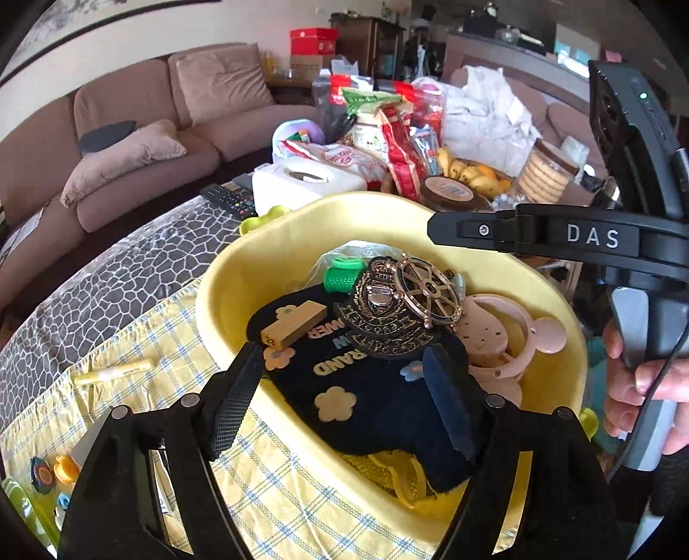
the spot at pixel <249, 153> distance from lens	41 in
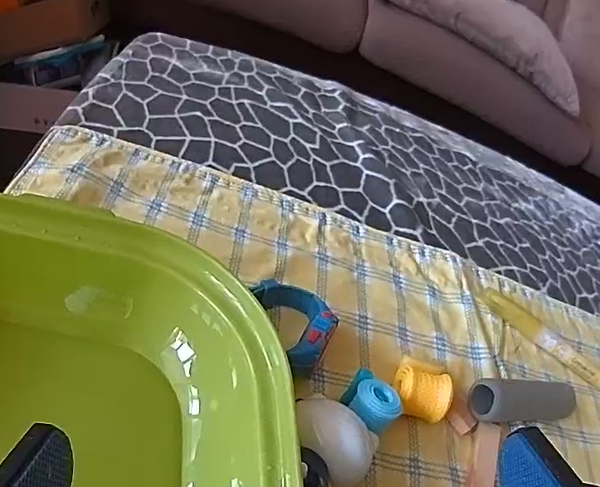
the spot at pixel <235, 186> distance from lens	15 in
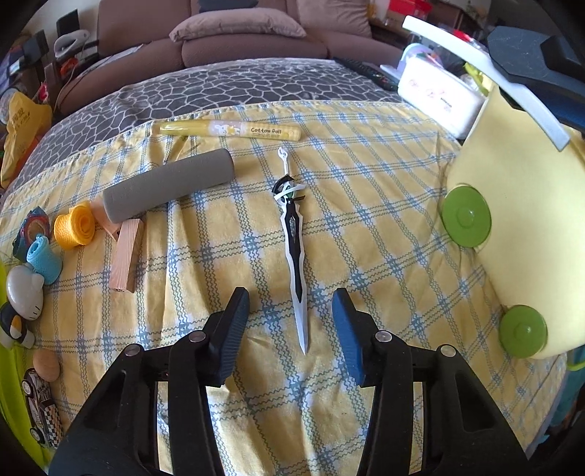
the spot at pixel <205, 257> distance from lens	5 in
